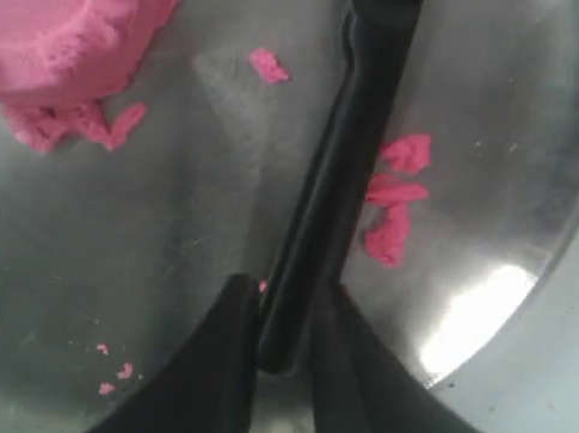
The black knife at pixel (361, 100) — depth?
Options: 28.1 cm | 16.1 cm | 49.0 cm | 85.5 cm
=> 16.1 cm
So how far is the black knife at pixel (361, 100) from the steel plate at pixel (537, 172)?
Options: 6.4 cm | 3.8 cm | 18.4 cm | 10.9 cm
=> 6.4 cm
how far apart point (425, 235) and point (263, 135)
Options: 3.5 cm | 9.8 cm | 2.1 cm | 5.9 cm
=> 5.9 cm
